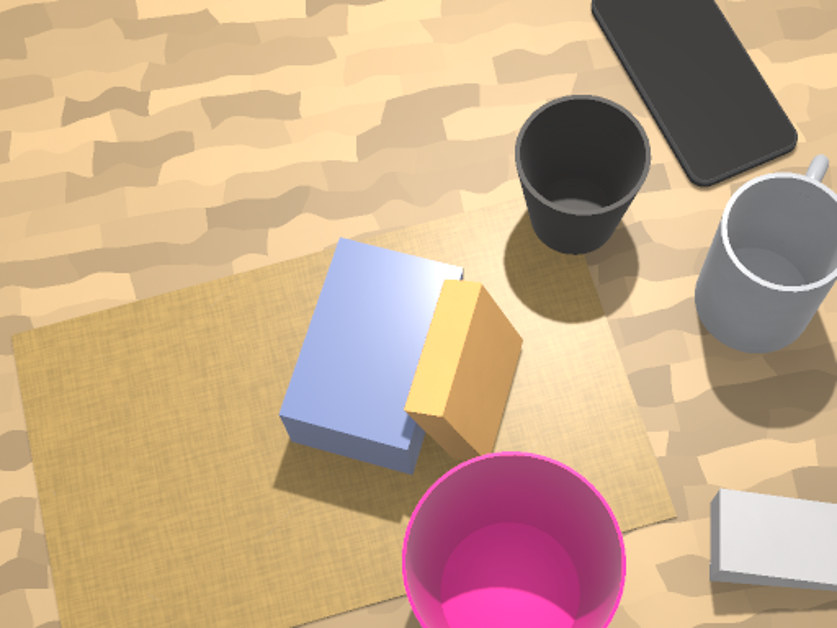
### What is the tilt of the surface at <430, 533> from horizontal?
80 deg

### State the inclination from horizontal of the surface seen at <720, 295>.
90 deg

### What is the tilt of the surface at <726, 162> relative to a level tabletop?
1 deg

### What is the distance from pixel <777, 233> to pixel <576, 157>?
0.131 m

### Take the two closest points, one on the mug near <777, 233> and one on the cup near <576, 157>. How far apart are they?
0.048 m

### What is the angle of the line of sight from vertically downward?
22 deg

